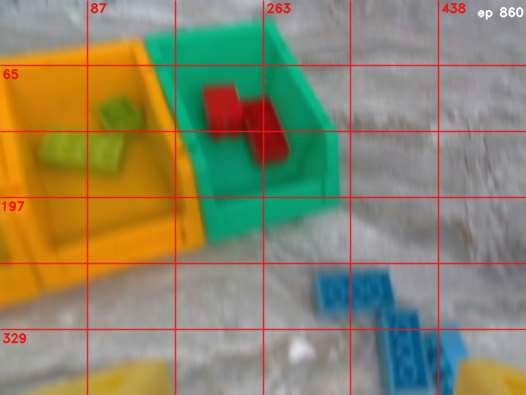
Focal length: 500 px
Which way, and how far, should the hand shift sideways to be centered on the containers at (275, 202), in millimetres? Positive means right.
-30

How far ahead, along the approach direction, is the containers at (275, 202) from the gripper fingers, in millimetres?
297

